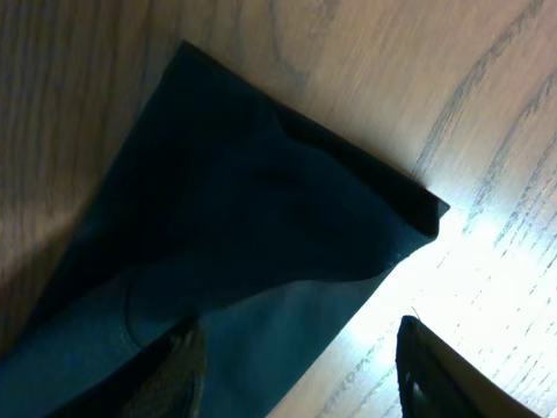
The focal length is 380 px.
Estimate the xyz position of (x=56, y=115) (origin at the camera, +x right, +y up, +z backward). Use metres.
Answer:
(-0.074, 0.031, -0.130)

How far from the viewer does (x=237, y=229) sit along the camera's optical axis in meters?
0.141

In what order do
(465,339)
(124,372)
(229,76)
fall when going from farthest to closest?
(465,339) > (229,76) > (124,372)

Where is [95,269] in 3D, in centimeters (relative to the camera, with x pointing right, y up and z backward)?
(-6.8, -2.3, -14.5)

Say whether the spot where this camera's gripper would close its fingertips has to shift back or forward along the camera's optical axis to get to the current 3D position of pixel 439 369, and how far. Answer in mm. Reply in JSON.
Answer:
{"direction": "back", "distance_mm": 28}

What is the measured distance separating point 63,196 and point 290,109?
0.087m

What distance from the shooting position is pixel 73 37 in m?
0.123

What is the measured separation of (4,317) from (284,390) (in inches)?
4.57

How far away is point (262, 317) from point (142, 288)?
47 mm

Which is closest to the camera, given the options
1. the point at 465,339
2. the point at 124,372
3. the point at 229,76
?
the point at 124,372

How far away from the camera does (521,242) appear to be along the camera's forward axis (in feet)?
0.471

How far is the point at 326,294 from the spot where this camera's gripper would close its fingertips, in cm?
5.5

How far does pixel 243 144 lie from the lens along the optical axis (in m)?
0.131

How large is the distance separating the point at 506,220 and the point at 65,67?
0.166 m

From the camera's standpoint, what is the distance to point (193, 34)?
0.401ft

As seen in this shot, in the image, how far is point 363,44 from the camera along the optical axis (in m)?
0.123

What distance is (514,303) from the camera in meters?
0.152

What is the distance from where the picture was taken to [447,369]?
0.066 metres

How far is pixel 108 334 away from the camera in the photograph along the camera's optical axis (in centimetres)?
15.1

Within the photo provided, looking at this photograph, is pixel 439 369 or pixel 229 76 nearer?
pixel 439 369

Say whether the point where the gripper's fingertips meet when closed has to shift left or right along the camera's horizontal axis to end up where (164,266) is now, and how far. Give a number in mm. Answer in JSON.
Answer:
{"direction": "left", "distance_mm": 48}

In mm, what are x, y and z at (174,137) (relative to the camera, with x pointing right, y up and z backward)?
(-35, 24, -131)

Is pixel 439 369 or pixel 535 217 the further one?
pixel 535 217

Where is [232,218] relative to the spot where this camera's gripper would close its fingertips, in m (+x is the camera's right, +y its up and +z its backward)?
(-0.022, 0.031, -0.045)

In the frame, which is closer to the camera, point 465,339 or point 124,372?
point 124,372

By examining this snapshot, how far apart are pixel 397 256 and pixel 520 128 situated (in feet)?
0.211

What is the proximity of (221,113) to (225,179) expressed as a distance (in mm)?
23
